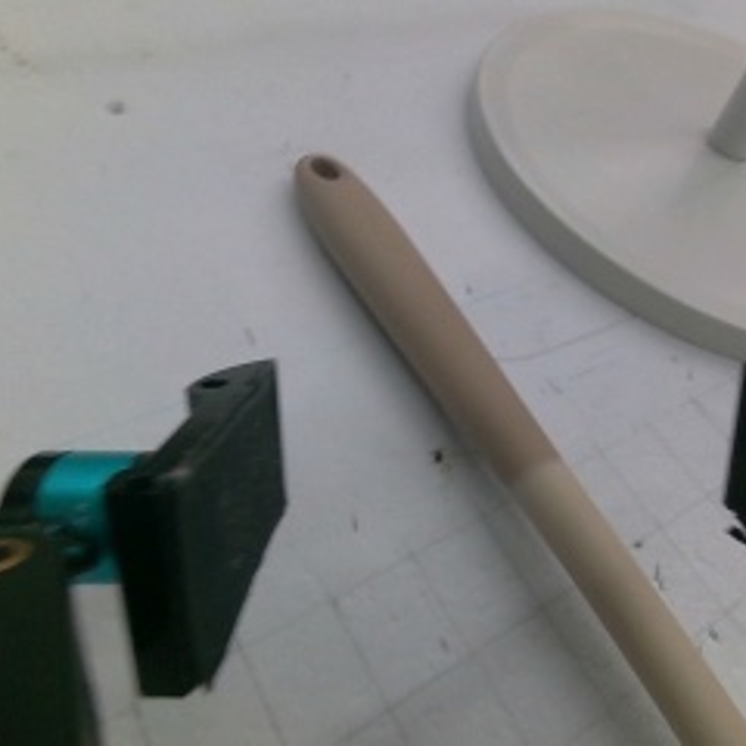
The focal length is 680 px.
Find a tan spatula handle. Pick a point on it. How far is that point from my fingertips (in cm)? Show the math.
Where the fingertips would meet: at (499, 417), depth ≈ 11.4 cm
Tan spatula handle: at (355, 228), depth ≈ 18.9 cm
Forward = object depth − fingertip depth = 18.9 − 11.4 = 7.5 cm
Right of the fingertips ≈ -3.4 cm
Down from the fingertips ≈ -4.8 cm
Total distance = √(forward² + right² + down²) = √(7.5² + (-3.4)² + (-4.8)²) = 9.5 cm
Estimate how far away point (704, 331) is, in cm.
20.8
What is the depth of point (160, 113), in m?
0.22
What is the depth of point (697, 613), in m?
0.16
